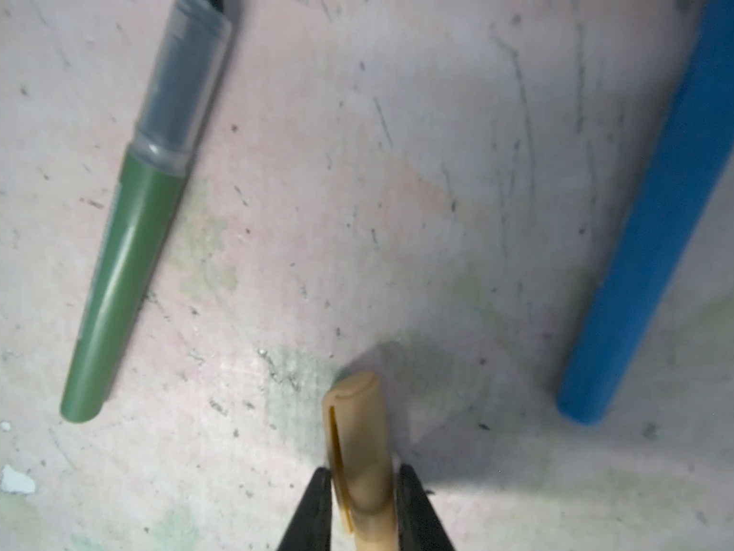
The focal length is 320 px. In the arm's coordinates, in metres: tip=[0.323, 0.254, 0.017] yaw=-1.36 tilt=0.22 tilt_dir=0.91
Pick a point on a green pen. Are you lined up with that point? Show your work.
Green pen: at (197, 32)
Where the gripper would land: (358, 480)
Error right in the image ≈ -0.031 m
Error up in the image ≈ 0.104 m
Image right, in the arm's axes = (cos(yaw), sin(yaw)) = (cos(-1.36), sin(-1.36)) = (0.209, -0.978)
Image up, in the arm's axes = (-sin(yaw), cos(yaw)) = (0.978, 0.209)
Move = error right × image right + error up × image up = -0.031 × (0.209, -0.978) + 0.104 × (0.978, 0.209) = (0.095, 0.052) m
Target = tip + move = (0.323, 0.254) + (0.095, 0.052) = (0.418, 0.306) m
Length of the move = √(0.095² + 0.052²) = 0.108 m
Lined up (within 0.02 m)? 0.108 ≥ 0.02, so no
